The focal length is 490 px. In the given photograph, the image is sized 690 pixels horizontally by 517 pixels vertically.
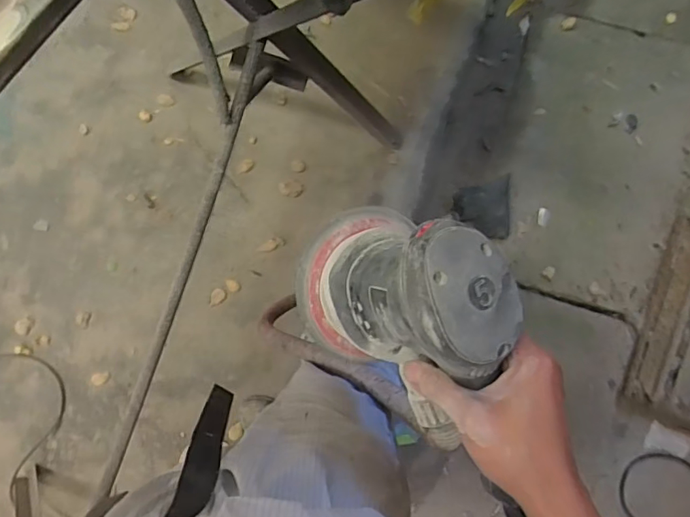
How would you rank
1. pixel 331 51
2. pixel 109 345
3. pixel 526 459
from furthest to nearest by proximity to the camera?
pixel 331 51
pixel 109 345
pixel 526 459

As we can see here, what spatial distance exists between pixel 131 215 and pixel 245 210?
0.967 feet

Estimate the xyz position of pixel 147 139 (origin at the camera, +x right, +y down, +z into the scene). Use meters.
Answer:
(-0.521, -0.315, 1.308)

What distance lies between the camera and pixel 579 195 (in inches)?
54.32

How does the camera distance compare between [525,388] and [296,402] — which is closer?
[525,388]

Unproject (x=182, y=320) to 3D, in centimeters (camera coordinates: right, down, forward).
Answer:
(-42.1, 16.0, 128.3)

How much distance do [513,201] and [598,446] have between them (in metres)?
0.712

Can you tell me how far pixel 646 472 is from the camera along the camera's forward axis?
133.8 centimetres

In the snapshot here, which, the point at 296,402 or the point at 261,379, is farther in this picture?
the point at 261,379

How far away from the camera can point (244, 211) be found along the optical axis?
4.309 feet

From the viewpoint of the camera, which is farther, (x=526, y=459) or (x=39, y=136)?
(x=39, y=136)

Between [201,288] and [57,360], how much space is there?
1.319 feet

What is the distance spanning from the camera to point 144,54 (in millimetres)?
1334

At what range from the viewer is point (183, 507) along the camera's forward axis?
1.245 ft

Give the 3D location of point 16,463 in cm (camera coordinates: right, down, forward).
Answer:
(-81.5, 51.0, 122.7)

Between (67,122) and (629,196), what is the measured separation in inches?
60.50

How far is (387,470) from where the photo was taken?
0.519 m

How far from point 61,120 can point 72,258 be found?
14.36 inches

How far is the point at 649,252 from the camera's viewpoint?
1.382 metres

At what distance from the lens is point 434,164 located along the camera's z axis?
4.634 feet

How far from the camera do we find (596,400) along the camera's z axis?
135.4 centimetres

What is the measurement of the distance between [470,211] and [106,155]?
3.208 ft

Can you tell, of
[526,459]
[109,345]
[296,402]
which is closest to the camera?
[526,459]
